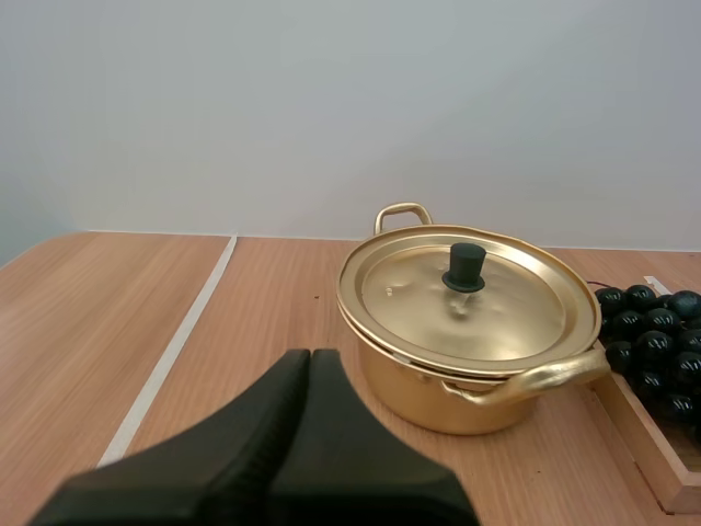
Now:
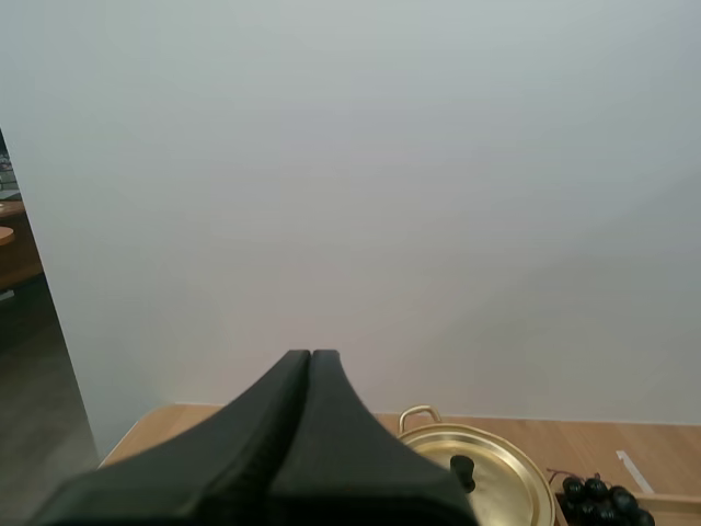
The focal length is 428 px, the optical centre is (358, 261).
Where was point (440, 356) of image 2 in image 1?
[431, 159]
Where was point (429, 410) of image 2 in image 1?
[416, 209]
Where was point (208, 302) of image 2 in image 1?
[107, 76]
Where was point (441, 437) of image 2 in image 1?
[437, 240]
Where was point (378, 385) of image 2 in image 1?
[348, 201]
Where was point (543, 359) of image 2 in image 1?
[565, 165]
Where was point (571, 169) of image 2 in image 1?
out of view
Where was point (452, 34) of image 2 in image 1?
out of view
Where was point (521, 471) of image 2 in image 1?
[546, 273]
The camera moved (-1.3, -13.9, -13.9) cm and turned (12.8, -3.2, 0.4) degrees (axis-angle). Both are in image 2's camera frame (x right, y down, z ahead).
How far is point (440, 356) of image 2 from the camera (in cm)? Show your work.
Match in image 1: (431, 159)
Lens distortion: small
With the camera's turn undone = (431, 159) rotated by (-12.8, 3.2, -0.4) degrees = (453, 255)
Parallax in y = 255 - 356 = -101 px
Pixels from centre = 255 - 261 = -6 px
Depth = (focal length * move down - pixels from centre * move ahead) / parallax = (428 * (-13.9) - (-6) * (-13.9)) / (-101) = (-5949.2 - 83.4) / (-101) = -6032.6 / (-101) = 59.7 cm
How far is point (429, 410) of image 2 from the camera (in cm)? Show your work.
Match in image 1: (416, 209)
Lens distortion: small
With the camera's turn undone = (416, 209) rotated by (-12.8, 3.2, -0.4) degrees = (440, 305)
Parallax in y = 305 - 410 = -105 px
Pixels from centre = 305 - 261 = 44 px
Depth = (focal length * move down - pixels from centre * move ahead) / parallax = (428 * (-13.9) - 44 * (-13.9)) / (-105) = (-5949.2 - (-611.6)) / (-105) = -5337.6 / (-105) = 50.8 cm
